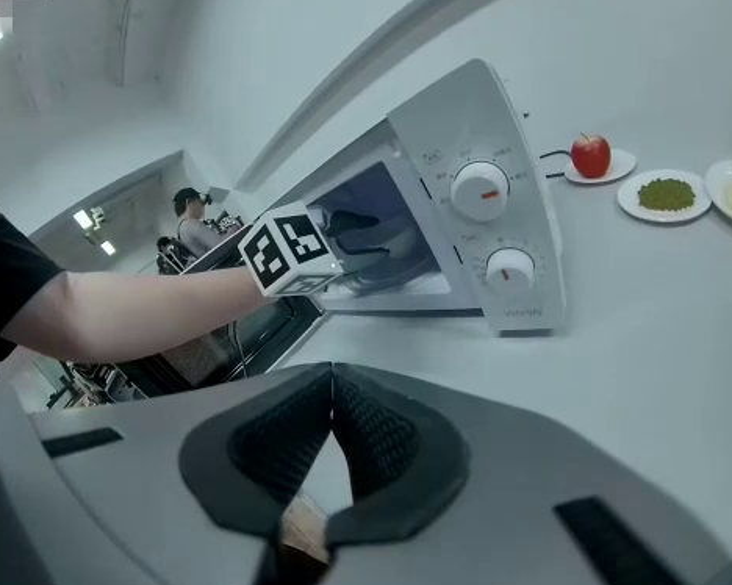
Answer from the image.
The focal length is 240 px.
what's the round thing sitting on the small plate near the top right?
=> it's an apple.
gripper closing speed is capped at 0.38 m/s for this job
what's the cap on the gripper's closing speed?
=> 0.38 m/s
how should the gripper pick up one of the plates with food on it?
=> grip it gently by the rim and keep it level so nothing slides or spills off.
How far back from the lens is the spot at pixel 498,233 (cm)? Write numbers in words.
=> Seventeen centimetres.
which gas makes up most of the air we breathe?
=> nitrogen
Which sits further from the lens, pixel 222,160 or pixel 194,385?
=> Pixel 222,160.
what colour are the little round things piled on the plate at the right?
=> green
